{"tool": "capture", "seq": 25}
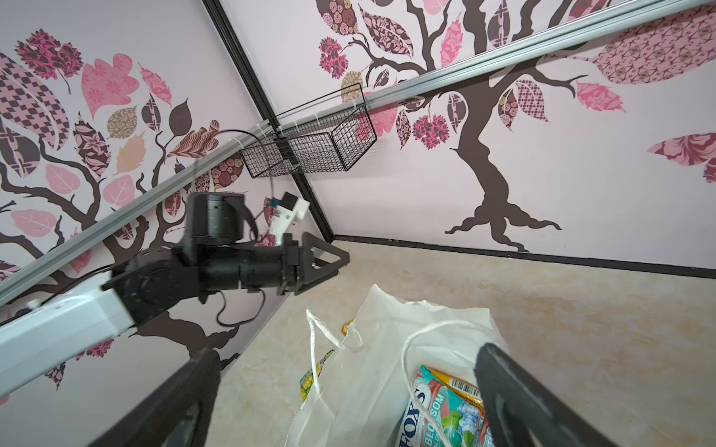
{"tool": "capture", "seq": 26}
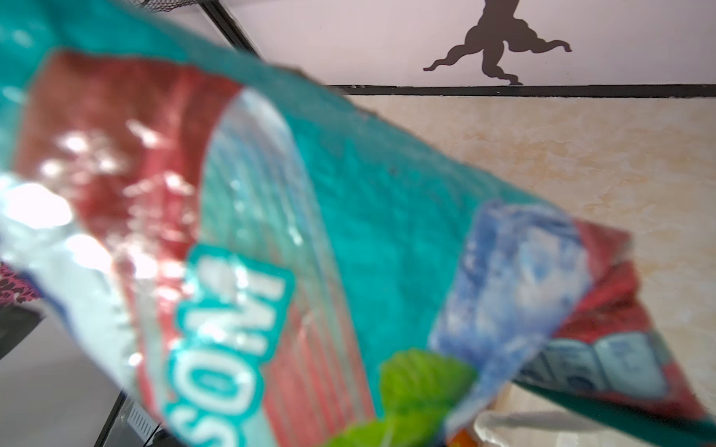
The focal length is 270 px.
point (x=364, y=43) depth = 0.571 m.
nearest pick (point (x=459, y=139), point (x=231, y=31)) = Point (x=459, y=139).
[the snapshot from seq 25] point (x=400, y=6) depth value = 0.493 m.
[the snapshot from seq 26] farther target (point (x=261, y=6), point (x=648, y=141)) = Point (x=261, y=6).
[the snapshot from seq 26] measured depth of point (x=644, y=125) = 0.429 m.
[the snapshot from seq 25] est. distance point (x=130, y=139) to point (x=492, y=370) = 0.773 m.
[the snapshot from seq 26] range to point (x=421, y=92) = 0.613 m.
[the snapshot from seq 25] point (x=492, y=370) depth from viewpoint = 0.089 m.
